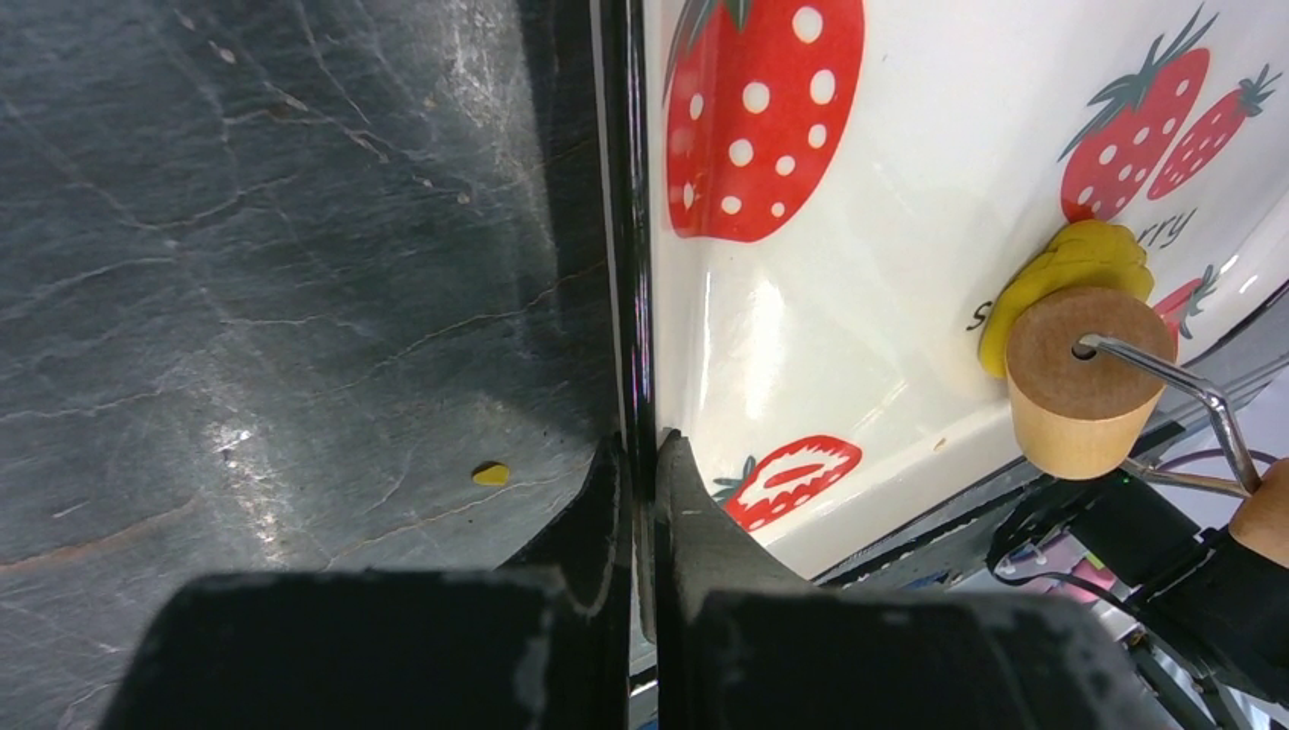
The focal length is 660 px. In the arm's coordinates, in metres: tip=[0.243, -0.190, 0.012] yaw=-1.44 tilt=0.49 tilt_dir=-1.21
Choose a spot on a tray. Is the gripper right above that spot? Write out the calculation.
Tray: pixel (851, 228)
Where the gripper would land: (632, 427)
Gap right in the picture ~ 0.054 m
Gap up in the picture ~ 0.039 m
Picture right, in the arm's axes = (cos(yaw), sin(yaw)) = (cos(-1.44), sin(-1.44)) = (0.130, -0.991)
Picture up, in the arm's axes = (-sin(yaw), cos(yaw)) = (0.991, 0.130)
Move = gap right * picture right + gap up * picture up = 0.054 * (0.130, -0.991) + 0.039 * (0.991, 0.130) = (0.046, -0.048) m
Target = tip + move = (0.243, -0.190) + (0.046, -0.048) = (0.289, -0.238) m
Distance to move = sqrt(0.046**2 + (-0.048)**2) = 0.066 m
Lined up (within 0.02 m)? 0.066 >= 0.02, so no
